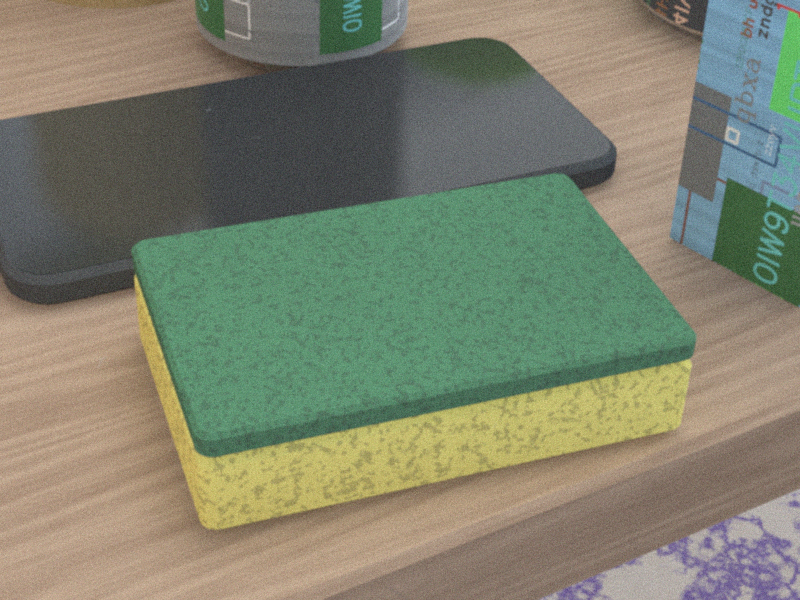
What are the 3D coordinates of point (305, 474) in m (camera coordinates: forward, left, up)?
(0.275, 0.018, -0.033)

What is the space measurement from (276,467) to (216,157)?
0.123 metres

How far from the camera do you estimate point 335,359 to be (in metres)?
0.281

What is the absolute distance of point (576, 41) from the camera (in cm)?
44.8

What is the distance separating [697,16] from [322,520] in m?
0.230

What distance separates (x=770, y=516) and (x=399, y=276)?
103.1 centimetres

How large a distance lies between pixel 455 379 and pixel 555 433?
0.028 meters

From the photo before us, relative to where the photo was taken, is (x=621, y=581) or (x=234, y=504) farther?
(x=621, y=581)

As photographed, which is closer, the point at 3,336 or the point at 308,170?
the point at 3,336

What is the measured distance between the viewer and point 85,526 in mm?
279

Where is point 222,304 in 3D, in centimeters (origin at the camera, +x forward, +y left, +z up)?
(29.4, 3.5, -0.1)

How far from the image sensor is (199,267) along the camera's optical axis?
304 millimetres

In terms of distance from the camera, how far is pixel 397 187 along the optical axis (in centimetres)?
36.3

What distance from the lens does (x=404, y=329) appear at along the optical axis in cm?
28.9

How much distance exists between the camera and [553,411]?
0.944ft

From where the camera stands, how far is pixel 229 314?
29.1 centimetres

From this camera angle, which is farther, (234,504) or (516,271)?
(516,271)

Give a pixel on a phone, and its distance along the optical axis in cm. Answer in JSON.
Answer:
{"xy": [273, 155], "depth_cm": 37.4}
